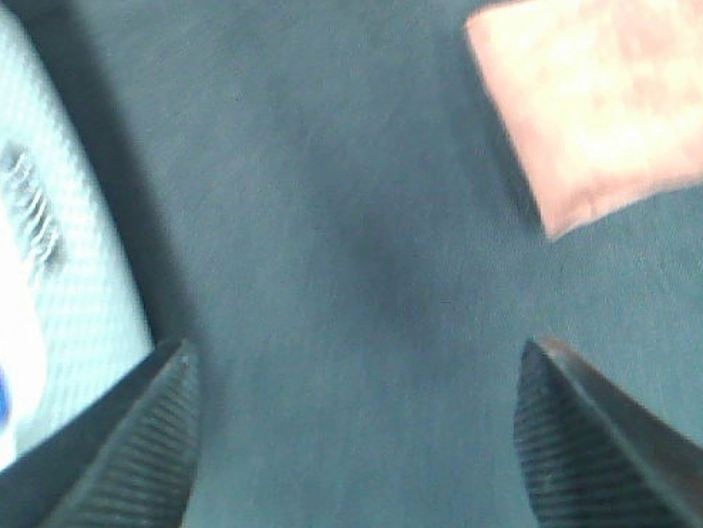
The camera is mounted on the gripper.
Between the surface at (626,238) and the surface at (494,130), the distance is 99 mm.
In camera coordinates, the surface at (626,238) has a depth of 410 mm.
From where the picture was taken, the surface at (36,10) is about 434 mm away.
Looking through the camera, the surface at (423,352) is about 415 mm away.
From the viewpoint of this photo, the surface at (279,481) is 417 mm away.
